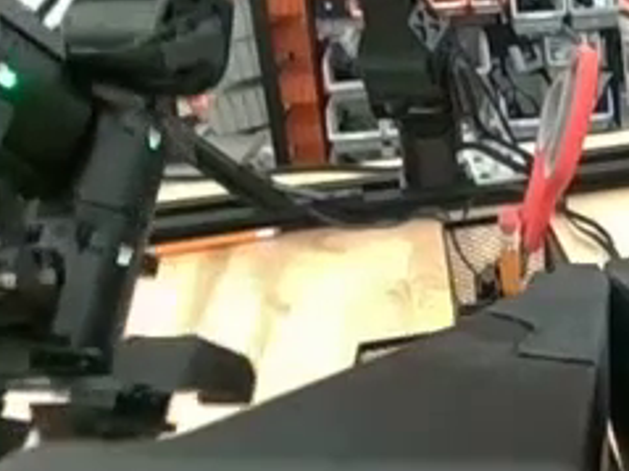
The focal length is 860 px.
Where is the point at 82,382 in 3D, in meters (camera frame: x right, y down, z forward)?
(-0.089, 0.057, 0.377)

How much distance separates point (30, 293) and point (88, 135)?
0.079 metres

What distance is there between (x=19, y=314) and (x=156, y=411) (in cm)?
6.7

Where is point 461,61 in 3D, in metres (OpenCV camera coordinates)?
(0.125, -0.149, 0.717)

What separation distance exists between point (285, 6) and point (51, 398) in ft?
7.151

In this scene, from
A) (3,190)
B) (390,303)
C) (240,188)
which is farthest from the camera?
(240,188)

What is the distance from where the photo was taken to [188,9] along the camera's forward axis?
42.9 cm

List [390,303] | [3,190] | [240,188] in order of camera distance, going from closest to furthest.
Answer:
[3,190]
[390,303]
[240,188]

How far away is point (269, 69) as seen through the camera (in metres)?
2.545

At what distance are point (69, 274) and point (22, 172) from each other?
4.7 cm

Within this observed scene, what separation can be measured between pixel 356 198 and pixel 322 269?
0.101 metres

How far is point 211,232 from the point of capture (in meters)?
0.758

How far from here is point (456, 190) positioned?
2.394 feet

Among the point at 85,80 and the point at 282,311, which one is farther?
the point at 282,311

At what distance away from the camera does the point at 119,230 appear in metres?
0.410

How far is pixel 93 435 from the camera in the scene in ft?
1.258

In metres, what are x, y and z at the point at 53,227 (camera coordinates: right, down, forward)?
(-0.107, -0.005, 0.396)

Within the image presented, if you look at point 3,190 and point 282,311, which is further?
point 282,311

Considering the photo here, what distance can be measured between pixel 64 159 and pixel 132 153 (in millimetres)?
30

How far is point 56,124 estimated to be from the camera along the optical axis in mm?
396

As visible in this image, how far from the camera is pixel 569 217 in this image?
0.665m

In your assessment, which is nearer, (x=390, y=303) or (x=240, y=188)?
(x=390, y=303)

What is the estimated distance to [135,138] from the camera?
0.423 m
